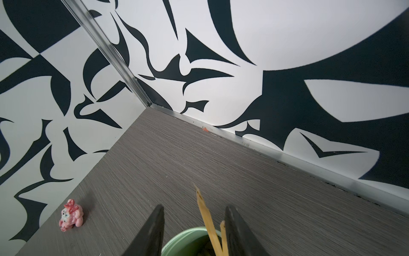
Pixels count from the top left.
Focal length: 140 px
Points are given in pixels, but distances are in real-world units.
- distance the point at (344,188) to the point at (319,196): 1.9 inches
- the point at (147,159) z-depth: 17.1 inches
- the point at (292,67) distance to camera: 7.8 inches
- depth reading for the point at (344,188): 10.3 inches
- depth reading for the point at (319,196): 10.2 inches
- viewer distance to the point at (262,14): 6.9 inches
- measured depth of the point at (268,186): 11.6 inches
